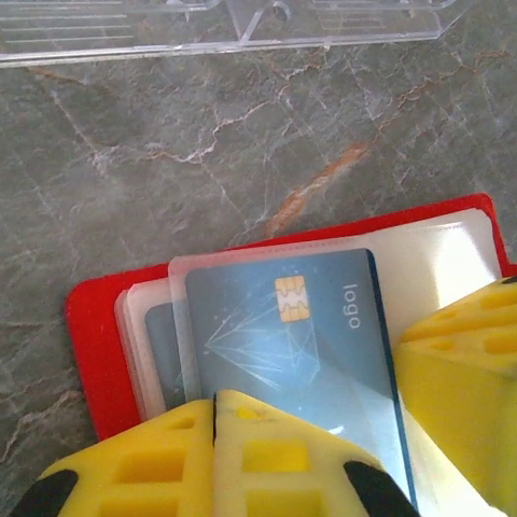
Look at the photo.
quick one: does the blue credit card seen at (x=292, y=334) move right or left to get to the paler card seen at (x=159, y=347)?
left
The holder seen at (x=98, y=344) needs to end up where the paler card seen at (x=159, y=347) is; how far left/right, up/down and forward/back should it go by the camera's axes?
right: 1.3 cm / down: 0.1 cm / forward: 0.2 cm
